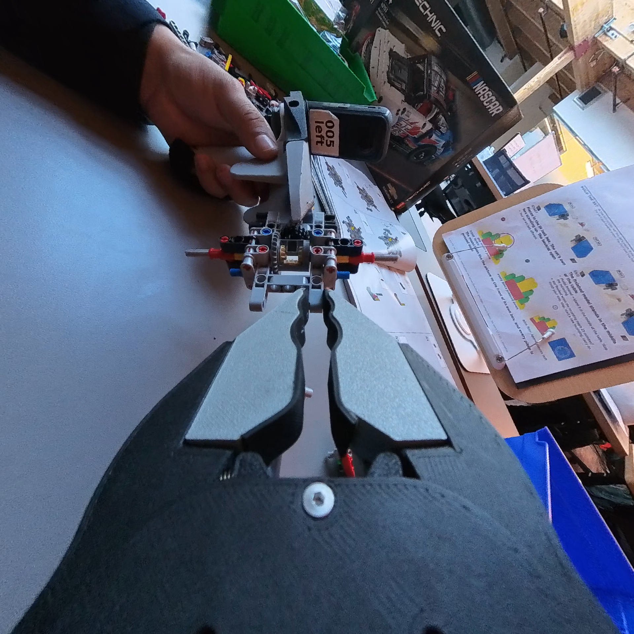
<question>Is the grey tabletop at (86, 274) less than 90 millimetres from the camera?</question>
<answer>No</answer>
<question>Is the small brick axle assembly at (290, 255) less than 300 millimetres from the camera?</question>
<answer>Yes</answer>
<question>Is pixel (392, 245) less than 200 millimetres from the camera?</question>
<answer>No</answer>
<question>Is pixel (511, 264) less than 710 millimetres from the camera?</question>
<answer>Yes</answer>
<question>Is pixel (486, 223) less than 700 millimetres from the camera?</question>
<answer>Yes</answer>
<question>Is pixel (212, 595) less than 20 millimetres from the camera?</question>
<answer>No</answer>
